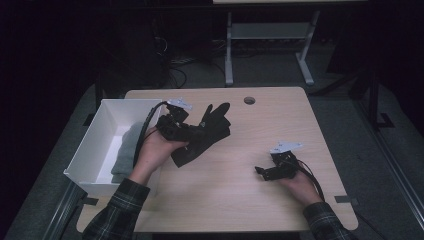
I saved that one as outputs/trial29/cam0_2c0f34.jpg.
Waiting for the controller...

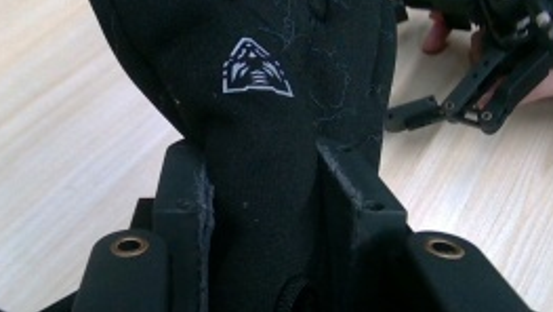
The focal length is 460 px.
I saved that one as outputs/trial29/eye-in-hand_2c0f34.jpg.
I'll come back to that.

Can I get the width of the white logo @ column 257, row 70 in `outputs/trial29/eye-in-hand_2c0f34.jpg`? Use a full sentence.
The width of the white logo @ column 257, row 70 in `outputs/trial29/eye-in-hand_2c0f34.jpg` is 1.2 centimetres.

